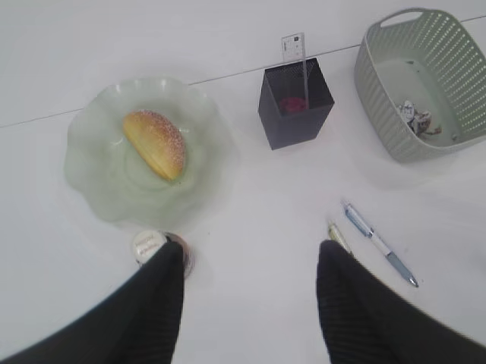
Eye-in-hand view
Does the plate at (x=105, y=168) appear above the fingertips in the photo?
Yes
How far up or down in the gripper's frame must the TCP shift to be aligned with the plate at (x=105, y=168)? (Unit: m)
0.11m down
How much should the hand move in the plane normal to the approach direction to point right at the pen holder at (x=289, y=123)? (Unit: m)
0.05m to the right, 0.04m down
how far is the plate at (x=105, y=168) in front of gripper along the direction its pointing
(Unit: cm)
39cm
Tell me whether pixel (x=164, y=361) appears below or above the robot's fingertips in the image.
Below
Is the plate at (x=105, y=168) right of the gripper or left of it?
Left
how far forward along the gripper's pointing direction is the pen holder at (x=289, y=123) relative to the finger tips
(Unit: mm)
370mm
